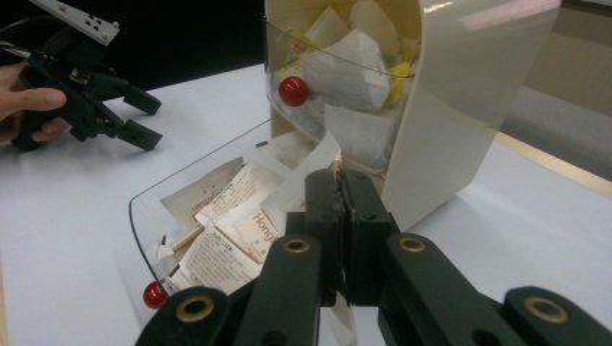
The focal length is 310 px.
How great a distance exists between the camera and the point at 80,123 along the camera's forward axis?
296mm

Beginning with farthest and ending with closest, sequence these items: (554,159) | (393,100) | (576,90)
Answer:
1. (576,90)
2. (554,159)
3. (393,100)

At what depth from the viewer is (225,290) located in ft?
0.600

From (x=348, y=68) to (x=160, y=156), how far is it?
26.4 cm

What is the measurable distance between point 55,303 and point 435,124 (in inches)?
10.91

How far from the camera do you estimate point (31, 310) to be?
21.3cm

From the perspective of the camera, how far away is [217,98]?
0.450 meters

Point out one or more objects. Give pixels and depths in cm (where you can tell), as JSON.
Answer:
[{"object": "tray", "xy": [145, 209], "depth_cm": 22.0}, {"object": "white paper sachet", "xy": [342, 320]}, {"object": "box", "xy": [462, 108], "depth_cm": 19.0}]

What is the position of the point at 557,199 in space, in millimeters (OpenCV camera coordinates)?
(263, 28, 324)

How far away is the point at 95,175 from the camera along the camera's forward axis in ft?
1.036

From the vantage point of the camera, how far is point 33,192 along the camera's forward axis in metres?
0.294

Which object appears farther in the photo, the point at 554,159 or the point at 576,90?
the point at 576,90

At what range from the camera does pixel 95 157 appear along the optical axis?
336 mm

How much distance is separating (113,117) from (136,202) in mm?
146

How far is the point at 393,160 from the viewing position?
170 mm

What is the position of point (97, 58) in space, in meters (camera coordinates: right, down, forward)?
(-0.203, -0.112, 0.304)

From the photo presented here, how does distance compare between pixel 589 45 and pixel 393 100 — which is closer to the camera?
pixel 393 100

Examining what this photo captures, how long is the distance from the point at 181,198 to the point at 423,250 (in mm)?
202
